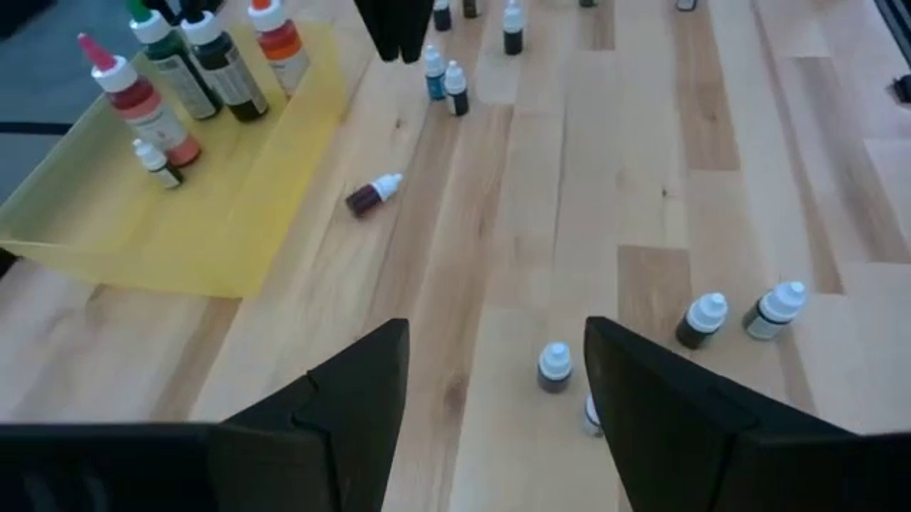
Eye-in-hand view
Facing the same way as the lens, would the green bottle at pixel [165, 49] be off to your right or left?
left
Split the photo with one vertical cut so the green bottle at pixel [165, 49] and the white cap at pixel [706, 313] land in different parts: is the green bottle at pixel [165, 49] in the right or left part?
left
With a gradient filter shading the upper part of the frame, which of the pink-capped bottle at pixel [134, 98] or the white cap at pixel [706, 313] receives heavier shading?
the pink-capped bottle
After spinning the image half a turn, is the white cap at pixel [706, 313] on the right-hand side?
no
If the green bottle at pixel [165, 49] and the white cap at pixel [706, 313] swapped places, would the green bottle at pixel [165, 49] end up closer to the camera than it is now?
yes
